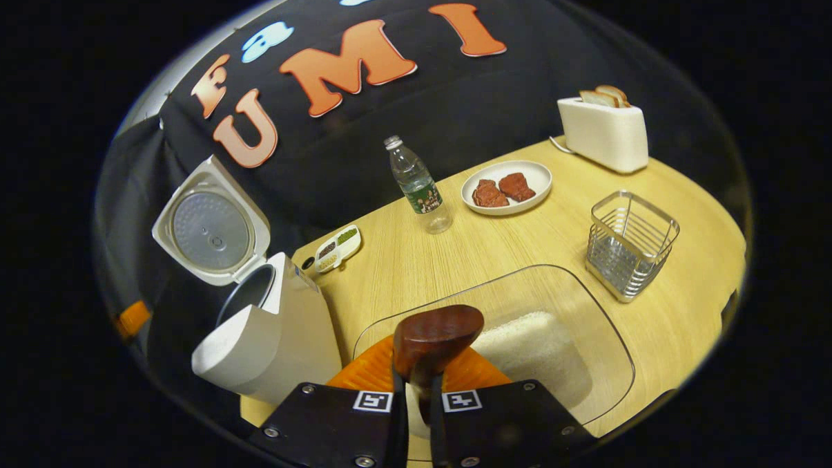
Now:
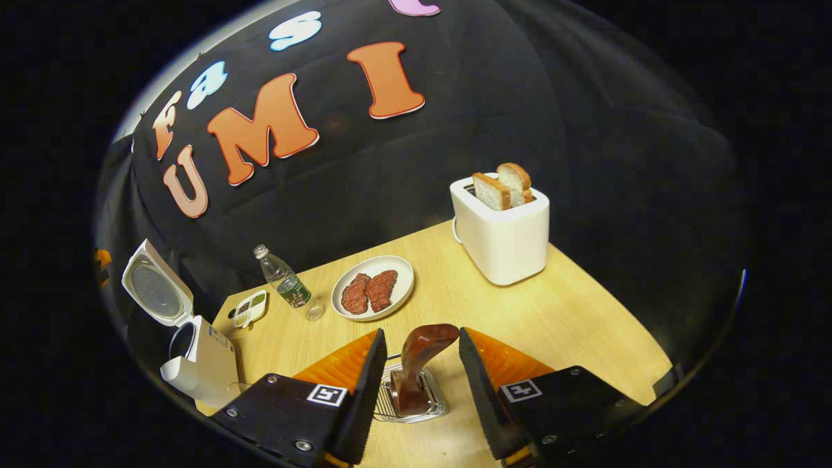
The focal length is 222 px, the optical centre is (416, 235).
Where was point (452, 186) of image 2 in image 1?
[560, 101]
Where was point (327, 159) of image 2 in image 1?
[424, 86]
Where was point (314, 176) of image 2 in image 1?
[412, 102]
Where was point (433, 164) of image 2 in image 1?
[520, 96]
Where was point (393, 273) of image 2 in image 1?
[520, 174]
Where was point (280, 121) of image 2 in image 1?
[373, 54]
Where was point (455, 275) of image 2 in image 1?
[579, 174]
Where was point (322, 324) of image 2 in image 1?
[456, 232]
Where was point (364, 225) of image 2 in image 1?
[464, 150]
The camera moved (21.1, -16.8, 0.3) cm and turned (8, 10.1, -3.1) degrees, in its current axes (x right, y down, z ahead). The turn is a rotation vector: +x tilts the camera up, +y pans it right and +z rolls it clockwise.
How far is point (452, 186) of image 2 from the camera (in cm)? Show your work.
In image 1: (560, 101)
Lens distortion: too large to triangulate
Estimated depth ~ 45.5 cm
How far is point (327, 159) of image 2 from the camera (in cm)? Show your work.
In image 1: (424, 86)
Lens distortion: too large to triangulate
Estimated depth ~ 56.7 cm
